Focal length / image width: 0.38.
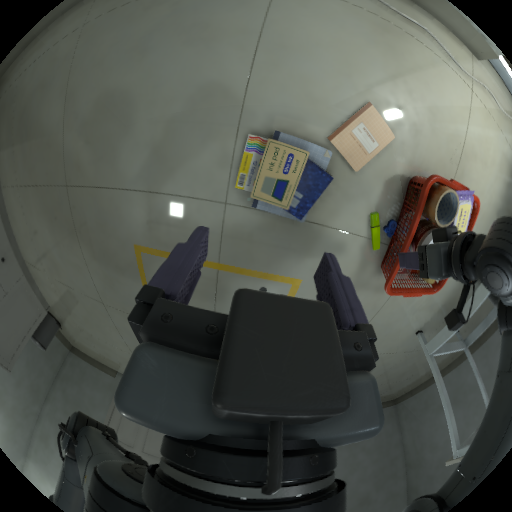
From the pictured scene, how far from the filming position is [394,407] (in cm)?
165.0

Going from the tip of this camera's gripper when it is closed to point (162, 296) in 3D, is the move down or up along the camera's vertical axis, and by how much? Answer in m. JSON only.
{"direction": "down", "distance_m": 0.022}

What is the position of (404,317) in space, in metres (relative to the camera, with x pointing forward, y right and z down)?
(0.631, 0.642, 0.266)

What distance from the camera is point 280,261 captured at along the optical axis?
1.683 feet

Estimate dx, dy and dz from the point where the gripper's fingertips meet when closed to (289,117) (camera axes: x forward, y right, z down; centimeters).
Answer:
(15.7, 6.0, -27.7)

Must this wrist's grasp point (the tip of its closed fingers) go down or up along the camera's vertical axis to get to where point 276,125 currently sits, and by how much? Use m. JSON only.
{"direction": "up", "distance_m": 0.262}

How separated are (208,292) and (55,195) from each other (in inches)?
28.69

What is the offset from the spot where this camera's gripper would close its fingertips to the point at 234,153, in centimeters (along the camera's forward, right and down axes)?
(20.9, -5.3, -21.5)

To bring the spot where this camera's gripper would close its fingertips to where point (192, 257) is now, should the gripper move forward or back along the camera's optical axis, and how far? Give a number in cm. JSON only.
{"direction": "back", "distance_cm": 4.4}

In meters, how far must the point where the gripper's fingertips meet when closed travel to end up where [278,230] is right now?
0.314

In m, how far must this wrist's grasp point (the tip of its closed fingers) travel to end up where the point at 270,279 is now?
0.400

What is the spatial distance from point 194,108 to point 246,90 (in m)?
0.115

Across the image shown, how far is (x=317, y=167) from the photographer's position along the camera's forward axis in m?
0.348

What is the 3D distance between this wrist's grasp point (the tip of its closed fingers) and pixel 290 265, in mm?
371

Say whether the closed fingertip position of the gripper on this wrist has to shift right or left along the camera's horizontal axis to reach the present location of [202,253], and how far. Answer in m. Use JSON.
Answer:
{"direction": "left", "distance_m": 0.047}

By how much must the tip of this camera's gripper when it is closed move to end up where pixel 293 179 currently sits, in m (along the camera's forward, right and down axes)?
(0.191, 0.065, -0.147)

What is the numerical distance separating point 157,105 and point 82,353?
2.846 m

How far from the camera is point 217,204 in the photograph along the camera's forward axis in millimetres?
435

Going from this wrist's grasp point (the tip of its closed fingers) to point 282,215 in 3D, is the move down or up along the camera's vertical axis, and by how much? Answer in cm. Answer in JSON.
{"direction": "up", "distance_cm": 8.9}

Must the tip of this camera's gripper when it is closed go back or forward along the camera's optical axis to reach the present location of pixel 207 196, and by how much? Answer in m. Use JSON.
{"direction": "forward", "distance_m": 0.267}
